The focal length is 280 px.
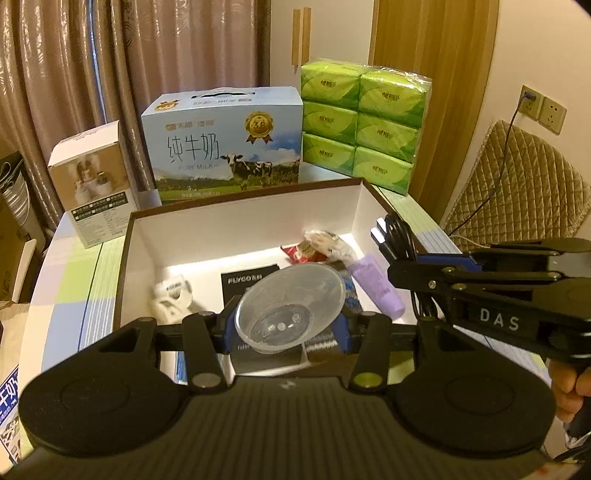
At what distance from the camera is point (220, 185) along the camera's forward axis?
491mm

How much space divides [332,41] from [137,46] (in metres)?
0.877

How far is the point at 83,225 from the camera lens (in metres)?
0.391

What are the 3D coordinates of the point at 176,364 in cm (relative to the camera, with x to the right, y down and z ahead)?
(-13.5, 15.7, 28.8)

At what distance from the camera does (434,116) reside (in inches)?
26.54

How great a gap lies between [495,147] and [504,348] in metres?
0.641

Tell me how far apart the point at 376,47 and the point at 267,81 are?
2.950ft

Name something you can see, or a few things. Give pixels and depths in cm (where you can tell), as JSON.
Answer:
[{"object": "black flat box", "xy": [248, 281]}, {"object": "blue milk carton box", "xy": [225, 148], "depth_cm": 44.3}, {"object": "purple tube", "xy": [377, 288], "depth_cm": 36.8}, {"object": "smaller white product box", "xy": [92, 185], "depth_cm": 36.2}, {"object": "crinkly clear wrapper", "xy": [325, 244]}, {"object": "counter", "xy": [74, 266], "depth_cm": 38.8}]

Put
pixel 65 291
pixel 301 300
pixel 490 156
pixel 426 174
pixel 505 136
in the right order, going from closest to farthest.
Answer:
pixel 301 300, pixel 65 291, pixel 505 136, pixel 490 156, pixel 426 174

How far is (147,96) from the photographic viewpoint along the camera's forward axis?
3.422 ft

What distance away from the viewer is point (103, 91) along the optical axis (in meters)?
0.912

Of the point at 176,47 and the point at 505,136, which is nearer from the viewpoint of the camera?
the point at 505,136

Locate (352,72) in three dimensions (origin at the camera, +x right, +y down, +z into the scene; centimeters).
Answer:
(12.3, -31.3, 45.4)

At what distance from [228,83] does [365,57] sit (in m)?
0.889

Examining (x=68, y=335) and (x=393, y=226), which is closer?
(x=393, y=226)

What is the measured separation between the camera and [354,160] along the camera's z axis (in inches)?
23.01

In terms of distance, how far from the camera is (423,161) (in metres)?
0.779

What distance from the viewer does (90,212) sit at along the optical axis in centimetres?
38.6
